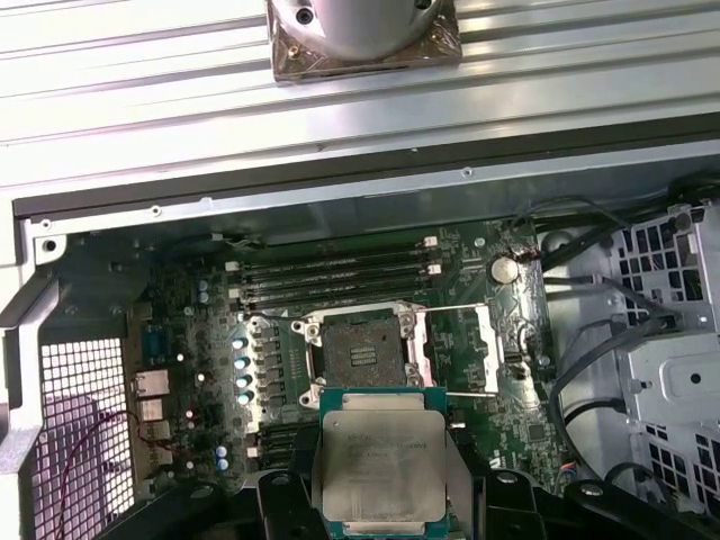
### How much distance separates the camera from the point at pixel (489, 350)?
0.334 m

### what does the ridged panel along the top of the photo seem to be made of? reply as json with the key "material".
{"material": "metal"}

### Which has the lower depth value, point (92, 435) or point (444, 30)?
point (92, 435)

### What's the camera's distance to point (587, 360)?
0.281 m

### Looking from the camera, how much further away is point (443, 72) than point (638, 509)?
0.277 m

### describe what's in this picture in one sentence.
a black gripper holds a computer processor over an open computer case, where a green circuit board with an open cpu socket, memory slots and cables can be seen.

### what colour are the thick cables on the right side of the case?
black

